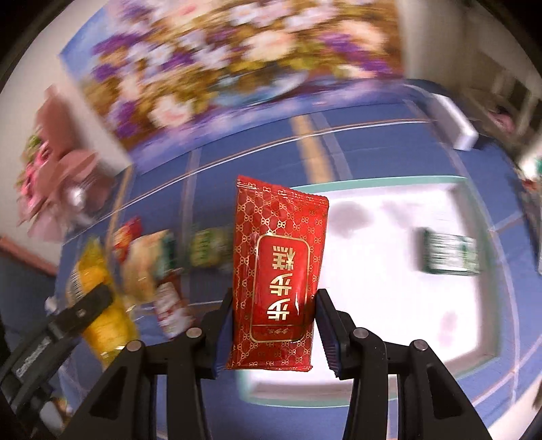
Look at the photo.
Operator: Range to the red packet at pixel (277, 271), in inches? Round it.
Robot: 4 inches
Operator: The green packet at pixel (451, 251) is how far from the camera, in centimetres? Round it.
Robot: 18 centimetres
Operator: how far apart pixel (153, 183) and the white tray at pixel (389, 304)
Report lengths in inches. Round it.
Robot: 18 inches
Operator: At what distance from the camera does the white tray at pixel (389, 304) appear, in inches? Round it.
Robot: 7 inches
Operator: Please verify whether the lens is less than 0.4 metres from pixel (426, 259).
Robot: yes
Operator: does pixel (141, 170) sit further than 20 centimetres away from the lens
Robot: yes
